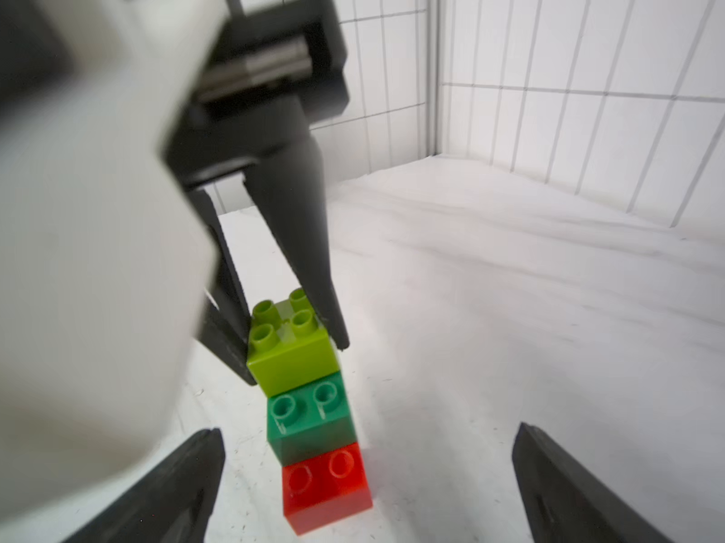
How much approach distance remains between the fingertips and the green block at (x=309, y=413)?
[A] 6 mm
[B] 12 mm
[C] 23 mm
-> C
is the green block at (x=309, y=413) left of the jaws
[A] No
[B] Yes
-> B
